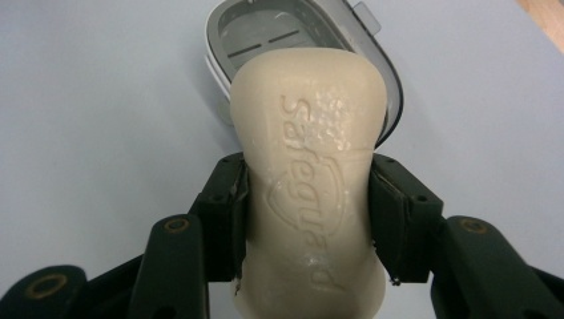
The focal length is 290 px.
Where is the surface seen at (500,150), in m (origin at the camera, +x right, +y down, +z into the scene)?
(0.168, -0.006, 0.220)

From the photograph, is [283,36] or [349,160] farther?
[283,36]

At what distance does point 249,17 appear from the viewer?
17.6 centimetres

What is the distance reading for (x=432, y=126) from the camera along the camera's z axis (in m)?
0.220

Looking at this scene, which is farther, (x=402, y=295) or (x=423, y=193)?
(x=402, y=295)

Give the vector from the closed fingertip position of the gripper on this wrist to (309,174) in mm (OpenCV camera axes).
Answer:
(-1, -2, -33)

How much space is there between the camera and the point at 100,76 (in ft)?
0.695

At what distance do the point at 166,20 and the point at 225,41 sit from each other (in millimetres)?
88

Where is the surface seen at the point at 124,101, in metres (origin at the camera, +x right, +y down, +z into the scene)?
(-0.115, -0.042, 0.210)

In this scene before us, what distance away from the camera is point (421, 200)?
0.236 ft

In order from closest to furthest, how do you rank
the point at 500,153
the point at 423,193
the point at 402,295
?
1. the point at 423,193
2. the point at 402,295
3. the point at 500,153

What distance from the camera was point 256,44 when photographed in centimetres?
17.5

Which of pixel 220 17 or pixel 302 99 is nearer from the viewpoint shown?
pixel 302 99

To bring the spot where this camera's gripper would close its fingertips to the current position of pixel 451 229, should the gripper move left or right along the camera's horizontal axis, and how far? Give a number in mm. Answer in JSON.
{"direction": "right", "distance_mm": 30}

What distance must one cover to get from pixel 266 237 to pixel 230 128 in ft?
0.463

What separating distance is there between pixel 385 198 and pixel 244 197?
39mm

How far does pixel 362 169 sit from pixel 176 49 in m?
0.191

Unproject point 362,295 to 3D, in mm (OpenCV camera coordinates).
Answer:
(23, 39, 81)

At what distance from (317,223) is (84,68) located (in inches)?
8.72

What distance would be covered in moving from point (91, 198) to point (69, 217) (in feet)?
0.059

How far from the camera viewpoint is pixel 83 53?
214 mm

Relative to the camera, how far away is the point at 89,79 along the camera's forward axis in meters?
0.211

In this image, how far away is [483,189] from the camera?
21.4 centimetres

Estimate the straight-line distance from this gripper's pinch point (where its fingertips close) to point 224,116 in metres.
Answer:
0.119

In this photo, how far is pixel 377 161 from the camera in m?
0.092

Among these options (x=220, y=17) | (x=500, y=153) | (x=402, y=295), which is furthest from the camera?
(x=500, y=153)

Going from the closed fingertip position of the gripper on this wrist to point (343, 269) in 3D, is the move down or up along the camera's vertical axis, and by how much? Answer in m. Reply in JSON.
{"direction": "down", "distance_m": 0.024}
